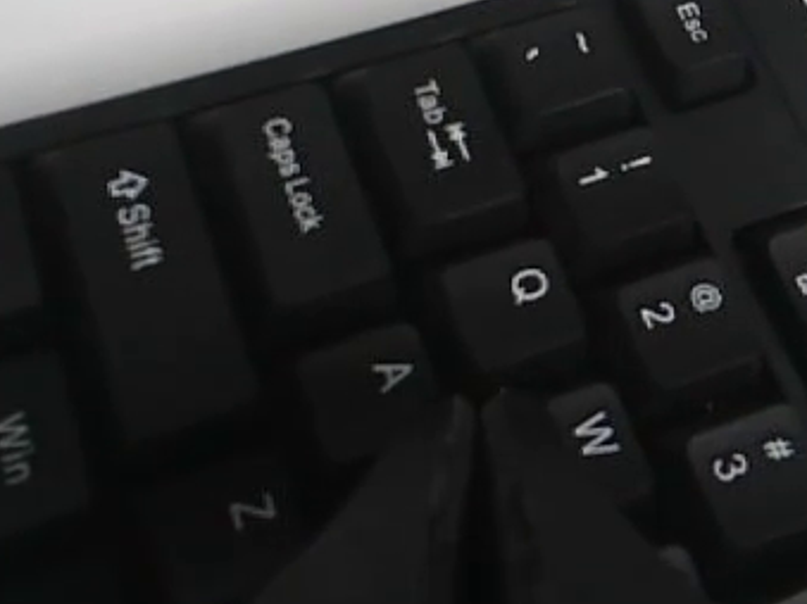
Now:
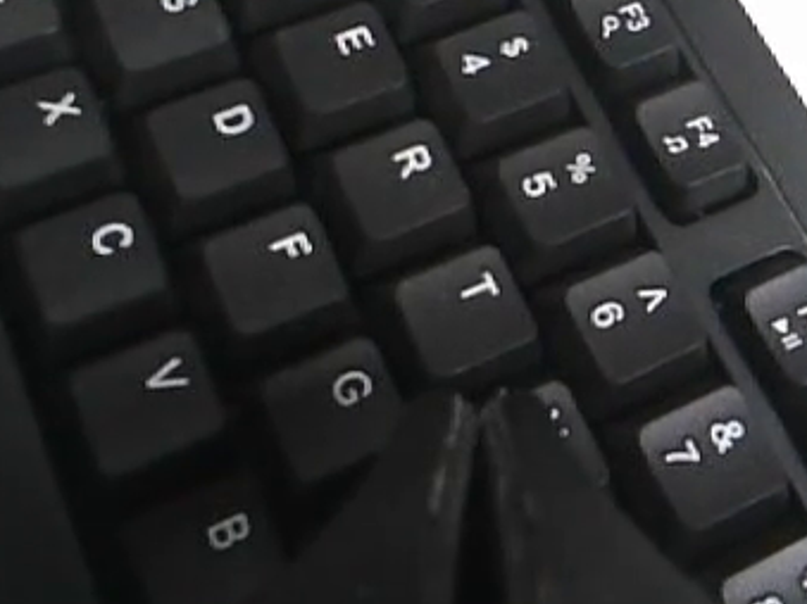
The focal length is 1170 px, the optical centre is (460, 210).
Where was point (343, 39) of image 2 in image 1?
hidden
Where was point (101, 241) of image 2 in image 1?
out of view
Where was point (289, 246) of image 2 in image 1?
out of view
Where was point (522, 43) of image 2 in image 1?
out of view
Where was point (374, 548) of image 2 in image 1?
on the gripper
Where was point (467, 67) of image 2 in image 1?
out of view
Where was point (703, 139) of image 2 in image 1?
out of view
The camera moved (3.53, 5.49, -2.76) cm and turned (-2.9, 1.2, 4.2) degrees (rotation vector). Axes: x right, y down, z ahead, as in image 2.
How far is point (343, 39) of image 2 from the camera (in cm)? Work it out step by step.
In image 1: hidden, so can't triangulate
Depth ≈ 15.3 cm
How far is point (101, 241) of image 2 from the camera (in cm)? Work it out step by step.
In image 1: out of view, so can't triangulate
Depth ≈ 13.9 cm
